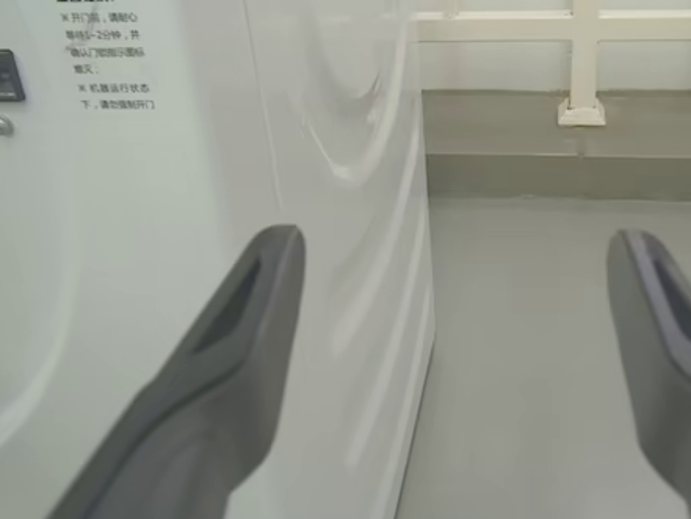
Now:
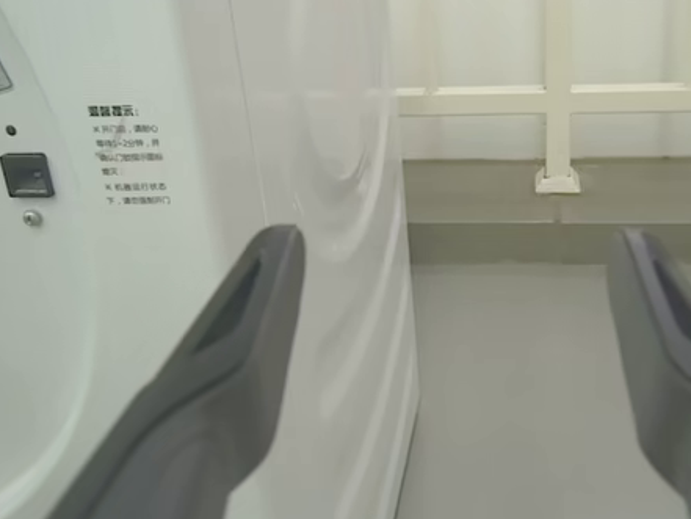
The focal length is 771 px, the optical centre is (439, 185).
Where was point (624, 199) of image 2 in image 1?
[650, 134]
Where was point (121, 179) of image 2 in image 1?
[97, 79]
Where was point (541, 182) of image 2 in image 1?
[564, 114]
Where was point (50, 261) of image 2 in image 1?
[23, 176]
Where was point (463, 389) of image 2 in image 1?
[479, 326]
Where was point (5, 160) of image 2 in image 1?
out of view
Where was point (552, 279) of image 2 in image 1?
[573, 215]
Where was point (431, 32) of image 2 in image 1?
out of view
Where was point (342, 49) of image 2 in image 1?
out of view
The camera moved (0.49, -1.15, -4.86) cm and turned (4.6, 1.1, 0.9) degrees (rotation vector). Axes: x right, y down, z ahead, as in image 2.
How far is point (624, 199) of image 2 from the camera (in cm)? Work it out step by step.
Same point in image 1: (650, 134)
Lens distortion: small
Corrected for the turn = (650, 134) rotated by (-4.6, -1.1, -0.9) degrees = (633, 193)
Disparity in x = 633 − 624 = 9 px, too small to triangulate
Estimated depth ≈ 125.4 cm
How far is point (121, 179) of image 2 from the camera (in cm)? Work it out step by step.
Same point in image 1: (97, 79)
Lens distortion: small
Corrected for the turn = (97, 79) rotated by (-4.6, -1.1, -0.9) degrees = (81, 146)
Disparity in x = 81 − 121 = -40 px
Pixels from centre = 81 − 439 = -358 px
Depth = (focal length × move right − pixels from centre × move ahead) / disparity = (771 × 0.49 − (-358) × (-4.86)) / (-40) = (377.79 − 1739.88) / (-40) = -1362.09 / (-40) = 34.1 cm
